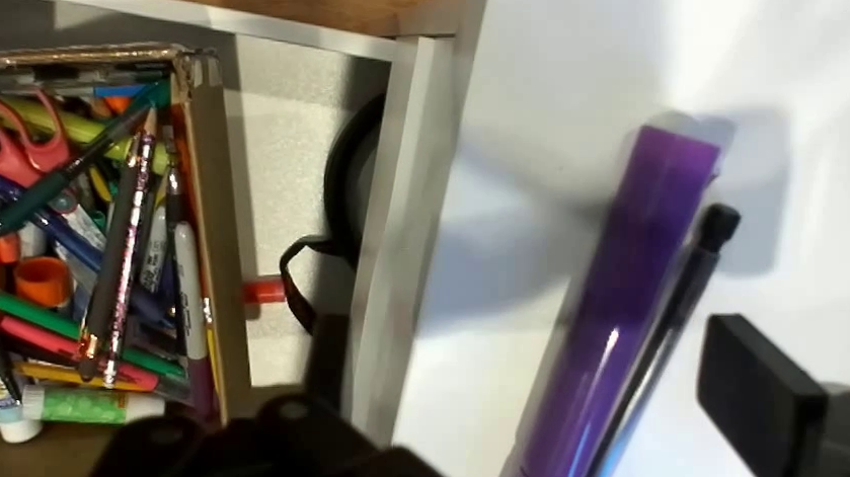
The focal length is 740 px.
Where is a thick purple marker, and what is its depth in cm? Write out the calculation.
Position in the image: (671, 163)
Edge pixels: (577, 316), (642, 340)
Apparent span = sqrt((642 - 577)^2 + (340 - 316)^2) = 69 px
Actual span: about 1.7 cm
Distance = focal length * actual span / apparent span = 740 * 1.7 / 69 = 18.2 cm
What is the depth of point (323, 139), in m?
0.589
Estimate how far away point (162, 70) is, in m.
0.410
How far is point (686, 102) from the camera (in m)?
0.186
